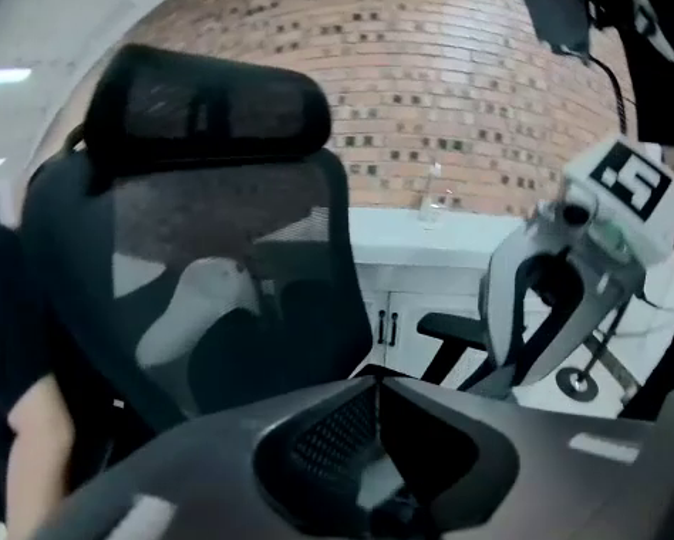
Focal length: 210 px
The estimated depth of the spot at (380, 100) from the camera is 74.7 cm.
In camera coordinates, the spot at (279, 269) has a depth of 34.2 cm.
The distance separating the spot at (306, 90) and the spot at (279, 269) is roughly 29.8 cm.
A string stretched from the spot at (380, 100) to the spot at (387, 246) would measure 71.8 cm.
